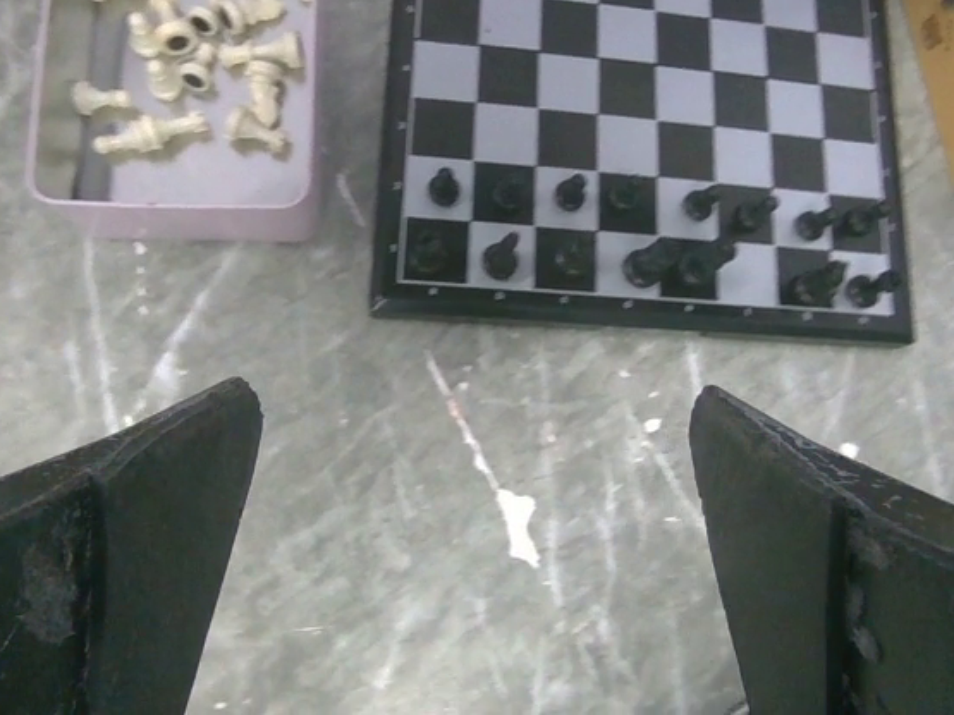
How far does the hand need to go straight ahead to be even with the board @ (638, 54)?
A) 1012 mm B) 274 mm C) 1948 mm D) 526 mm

B) 274 mm

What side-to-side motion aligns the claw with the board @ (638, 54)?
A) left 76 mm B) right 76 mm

B) right 76 mm

